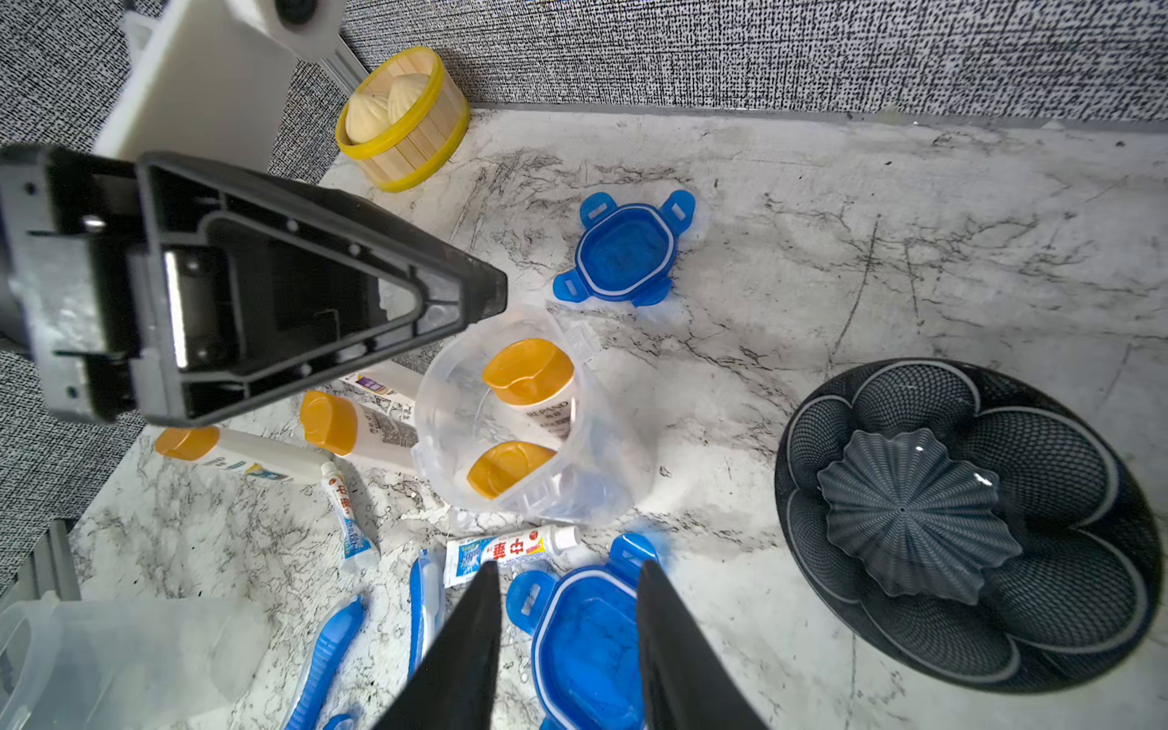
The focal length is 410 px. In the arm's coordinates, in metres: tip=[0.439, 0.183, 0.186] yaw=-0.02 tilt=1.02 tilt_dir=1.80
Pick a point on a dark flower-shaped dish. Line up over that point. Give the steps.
Dark flower-shaped dish: pixel (960, 517)
Going straight down, the gripper lands at: (684, 594)
Offset right in the picture ≈ 0.132 m
Offset up in the picture ≈ 0.029 m
Picture right, in the arm's axes = (cos(yaw), sin(yaw)) = (cos(-0.02), sin(-0.02)) = (1.000, -0.020)
Picture up, in the arm's axes = (-sin(yaw), cos(yaw)) = (0.020, 1.000)
Move = offset right * picture right + offset up * picture up = 0.132 * (1.000, -0.020) + 0.029 * (0.020, 1.000) = (0.133, 0.026) m
Goal = tip + move = (0.439, 0.183) + (0.133, 0.026) = (0.572, 0.209) m
Distance to move = sqrt(0.133^2 + 0.026^2) = 0.136 m
Lined up before moving (within 0.02 m)? 0.136 >= 0.02, so no
